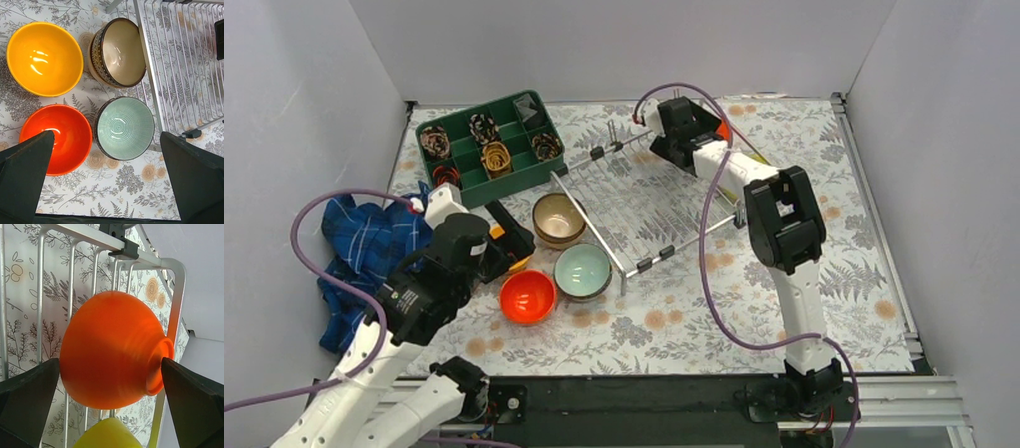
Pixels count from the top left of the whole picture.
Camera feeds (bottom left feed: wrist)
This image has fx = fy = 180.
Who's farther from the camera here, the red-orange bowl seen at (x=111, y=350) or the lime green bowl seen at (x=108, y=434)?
the lime green bowl
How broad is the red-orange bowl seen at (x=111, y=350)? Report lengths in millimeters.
roughly 79 mm
